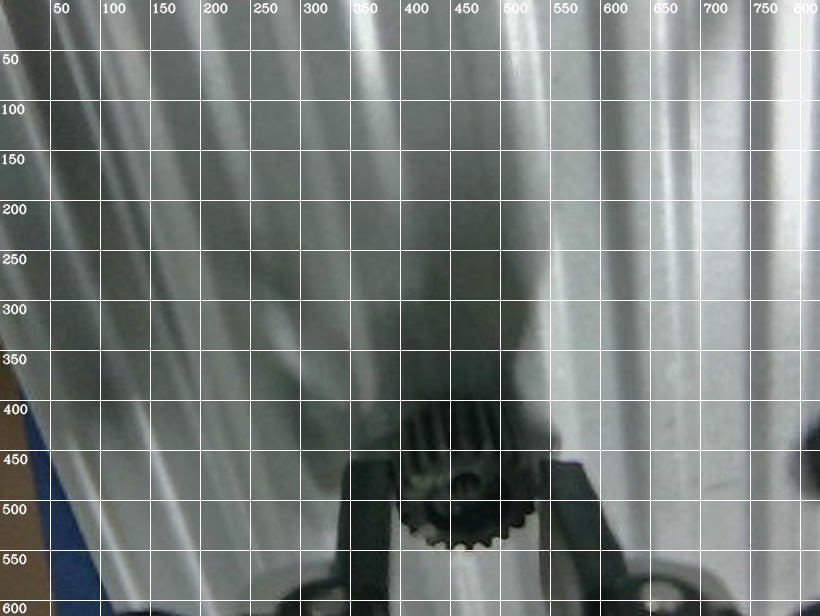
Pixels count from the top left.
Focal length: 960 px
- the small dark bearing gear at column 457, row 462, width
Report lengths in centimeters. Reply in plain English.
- The width across the small dark bearing gear at column 457, row 462 works out to 2.1 cm.
